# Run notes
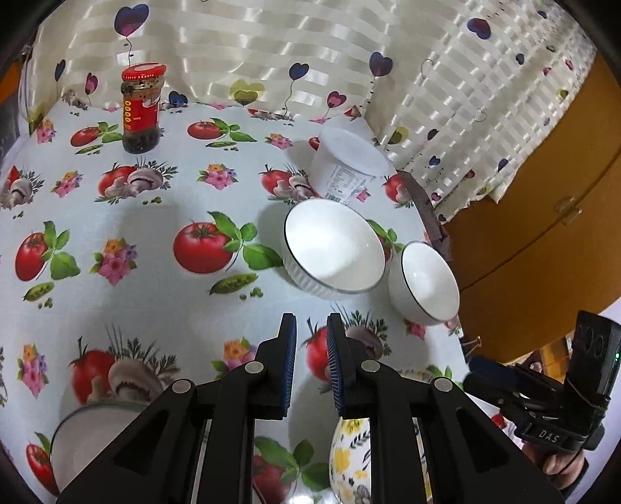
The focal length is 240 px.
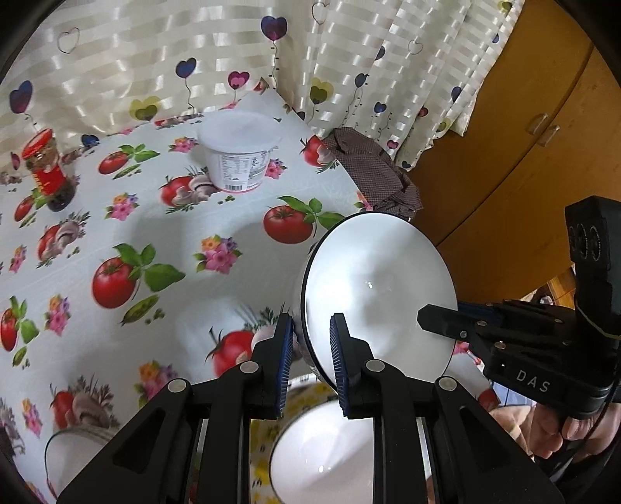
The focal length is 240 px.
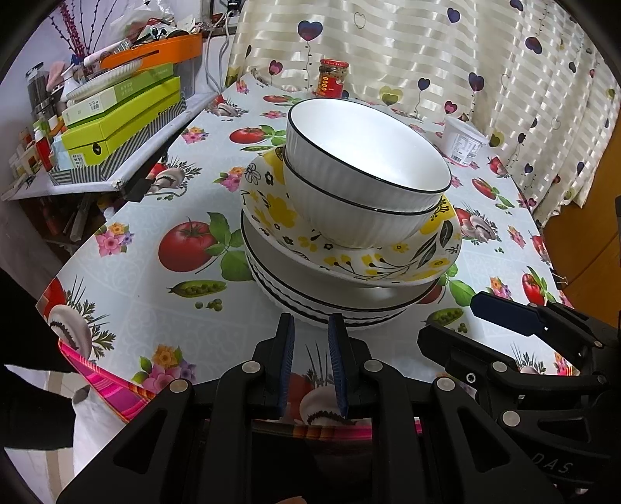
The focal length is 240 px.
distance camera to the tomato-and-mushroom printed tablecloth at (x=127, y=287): 189 millimetres
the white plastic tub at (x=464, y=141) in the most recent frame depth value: 390 millimetres
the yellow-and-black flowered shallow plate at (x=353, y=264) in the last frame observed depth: 178 millimetres
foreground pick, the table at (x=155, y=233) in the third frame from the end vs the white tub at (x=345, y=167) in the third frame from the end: the table
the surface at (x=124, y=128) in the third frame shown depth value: 283 millimetres
